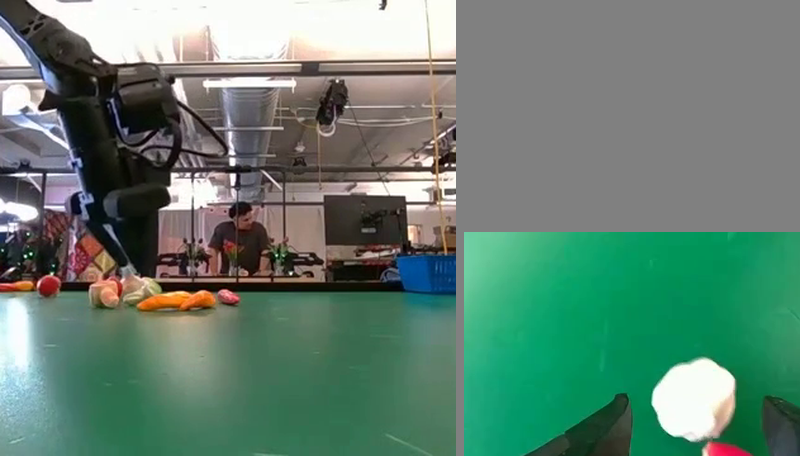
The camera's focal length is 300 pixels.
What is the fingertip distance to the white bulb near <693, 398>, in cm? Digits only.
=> 3.3
